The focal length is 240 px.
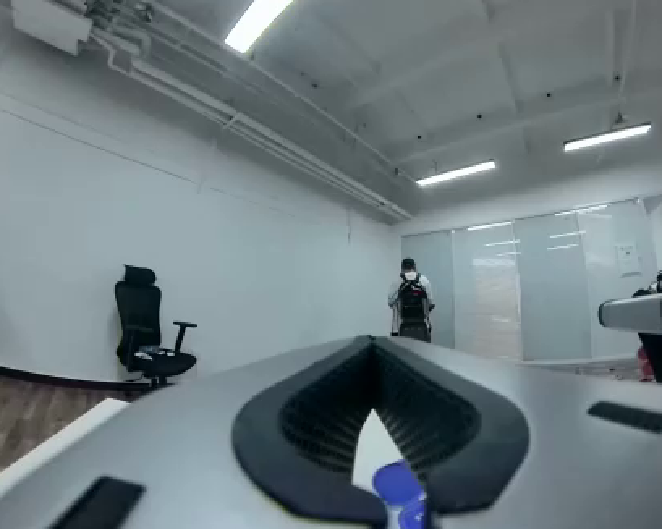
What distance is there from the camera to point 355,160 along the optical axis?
4.013m

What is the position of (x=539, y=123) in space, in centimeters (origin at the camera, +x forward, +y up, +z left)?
(258.7, 214.5, -326.3)

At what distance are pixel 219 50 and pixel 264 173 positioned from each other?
1.518 meters

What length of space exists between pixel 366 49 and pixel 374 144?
188.2 centimetres

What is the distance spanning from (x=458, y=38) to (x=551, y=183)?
2918 millimetres

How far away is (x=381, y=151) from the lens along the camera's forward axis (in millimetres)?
4085

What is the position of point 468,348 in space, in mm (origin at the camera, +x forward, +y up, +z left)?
(3734, -1513, -2273)

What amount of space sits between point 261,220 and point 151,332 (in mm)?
1668

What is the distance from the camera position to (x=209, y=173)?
246.5 centimetres

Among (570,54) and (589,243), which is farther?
(589,243)

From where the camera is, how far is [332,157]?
3.609m

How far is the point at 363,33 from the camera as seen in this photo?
74.84 inches

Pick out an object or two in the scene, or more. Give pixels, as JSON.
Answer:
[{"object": "pack", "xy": [402, 513]}]

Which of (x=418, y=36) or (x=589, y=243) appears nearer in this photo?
(x=418, y=36)

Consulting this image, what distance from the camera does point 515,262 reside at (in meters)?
3.333

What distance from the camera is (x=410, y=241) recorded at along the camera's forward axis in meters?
4.831

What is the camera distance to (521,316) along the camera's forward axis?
125.34 inches

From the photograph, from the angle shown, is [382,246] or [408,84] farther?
[382,246]
